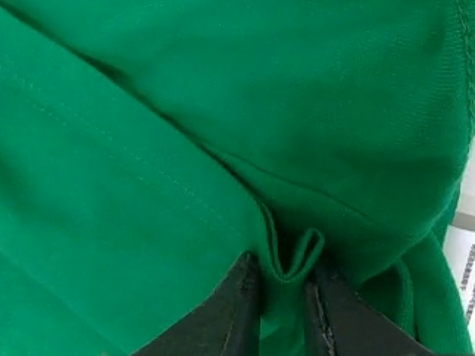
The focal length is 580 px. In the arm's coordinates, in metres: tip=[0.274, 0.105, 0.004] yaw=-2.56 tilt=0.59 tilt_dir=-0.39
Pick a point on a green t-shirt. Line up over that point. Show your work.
Green t-shirt: pixel (122, 53)
Where the gripper would land: (286, 253)
Error right in the picture ≈ -0.050 m
Error up in the picture ≈ 0.050 m
Picture right, in the arm's axes = (cos(yaw), sin(yaw)) = (cos(-2.56), sin(-2.56)) = (-0.836, -0.549)
Picture up, in the arm's axes = (-sin(yaw), cos(yaw)) = (0.549, -0.836)
Move = error right * picture right + error up * picture up = -0.050 * (-0.836, -0.549) + 0.050 * (0.549, -0.836) = (0.069, -0.014) m
Goal = tip + move = (0.274, 0.105) + (0.069, -0.014) = (0.343, 0.091) m
Distance to move = sqrt(0.069^2 + (-0.014)^2) = 0.070 m
Lined up to begin with (within 0.02 m)? 0.070 >= 0.02, so no
